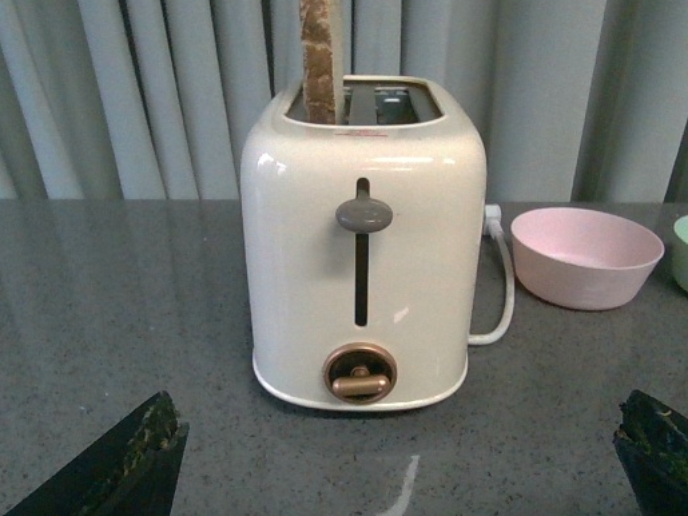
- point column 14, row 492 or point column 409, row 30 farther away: point column 409, row 30
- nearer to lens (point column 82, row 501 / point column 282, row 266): point column 82, row 501
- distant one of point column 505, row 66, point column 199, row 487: point column 505, row 66
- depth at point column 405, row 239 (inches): 10
